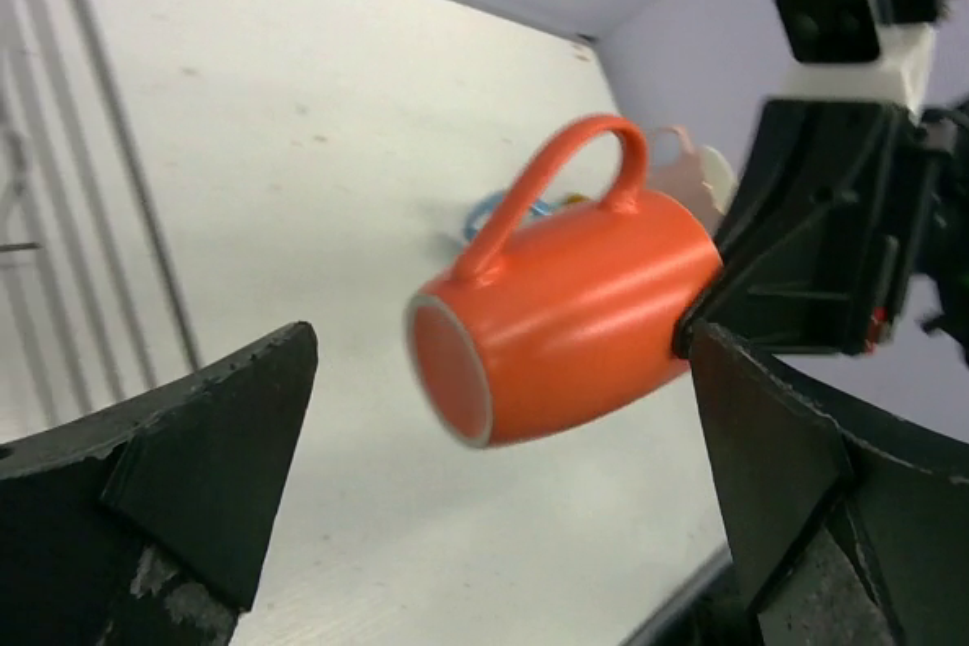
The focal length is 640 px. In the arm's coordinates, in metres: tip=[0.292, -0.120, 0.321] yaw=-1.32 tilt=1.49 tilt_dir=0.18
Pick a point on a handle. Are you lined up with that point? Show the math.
Handle: pixel (480, 261)
Going straight down, the gripper lands at: (101, 554)
Offset right in the picture ≈ 0.019 m
Offset up in the picture ≈ 0.054 m
Picture right, in the arm's axes = (cos(yaw), sin(yaw)) = (cos(-1.32), sin(-1.32)) = (0.248, -0.969)
Picture up, in the arm's axes = (-sin(yaw), cos(yaw)) = (0.969, 0.248)
Move = offset right · picture right + offset up · picture up = 0.019 · (0.248, -0.969) + 0.054 · (0.969, 0.248) = (0.057, -0.005) m
New position = tip + move = (0.292, -0.120) + (0.057, -0.005) = (0.349, -0.125) m
Length of the move = √(0.057² + (-0.005)²) = 0.057 m
Lined up (within 0.02 m)? 0.057 ≥ 0.02, so no
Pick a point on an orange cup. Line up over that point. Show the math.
Orange cup: pixel (545, 328)
Going straight down, the gripper lands at: (101, 554)
Offset right in the picture ≈ 0.041 m
Offset up in the picture ≈ 0.034 m
Picture right, in the arm's axes = (cos(yaw), sin(yaw)) = (cos(-1.32), sin(-1.32)) = (0.248, -0.969)
Picture up, in the arm's axes = (-sin(yaw), cos(yaw)) = (0.969, 0.248)
Move = offset right · picture right + offset up · picture up = 0.041 · (0.248, -0.969) + 0.034 · (0.969, 0.248) = (0.043, -0.031) m
New position = tip + move = (0.292, -0.120) + (0.043, -0.031) = (0.335, -0.151) m
Length of the move = √(0.043² + (-0.031)²) = 0.053 m
Lined up already (within 0.02 m)? 0.053 ≥ 0.02, so no
